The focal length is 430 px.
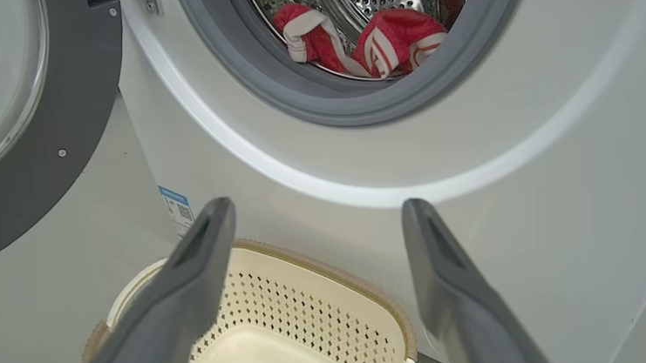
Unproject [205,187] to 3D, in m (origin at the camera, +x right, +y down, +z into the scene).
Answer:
(-0.151, 0.005, 0.537)

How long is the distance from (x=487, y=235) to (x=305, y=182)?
0.604 ft

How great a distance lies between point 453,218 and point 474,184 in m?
0.038

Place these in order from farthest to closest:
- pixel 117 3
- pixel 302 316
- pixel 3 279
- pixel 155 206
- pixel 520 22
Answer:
pixel 155 206 → pixel 3 279 → pixel 302 316 → pixel 117 3 → pixel 520 22

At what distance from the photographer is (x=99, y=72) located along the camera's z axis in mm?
416

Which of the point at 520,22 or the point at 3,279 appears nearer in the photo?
the point at 520,22

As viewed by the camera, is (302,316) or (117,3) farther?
(302,316)

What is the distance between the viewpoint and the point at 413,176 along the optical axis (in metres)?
0.386

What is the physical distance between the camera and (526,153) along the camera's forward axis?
1.027 ft

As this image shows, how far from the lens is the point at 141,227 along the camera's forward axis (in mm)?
770

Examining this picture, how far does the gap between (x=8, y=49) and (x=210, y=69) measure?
0.587 ft

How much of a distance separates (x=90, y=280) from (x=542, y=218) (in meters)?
0.653

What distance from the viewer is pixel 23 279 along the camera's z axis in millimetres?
673

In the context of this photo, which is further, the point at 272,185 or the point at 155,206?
the point at 155,206

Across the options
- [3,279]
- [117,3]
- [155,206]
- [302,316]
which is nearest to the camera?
[117,3]

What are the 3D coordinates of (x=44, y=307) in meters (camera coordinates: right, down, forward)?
(-0.428, 0.192, 0.622)

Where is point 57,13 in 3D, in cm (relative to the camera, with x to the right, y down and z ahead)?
(-23.5, -15.0, 37.0)

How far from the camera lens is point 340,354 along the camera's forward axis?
505 mm

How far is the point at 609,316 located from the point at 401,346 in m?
0.172

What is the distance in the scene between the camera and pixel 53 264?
27.65 inches

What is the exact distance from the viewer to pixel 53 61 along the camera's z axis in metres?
0.377

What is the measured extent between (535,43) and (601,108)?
0.057 meters

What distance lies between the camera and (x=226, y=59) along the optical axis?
42.8 cm
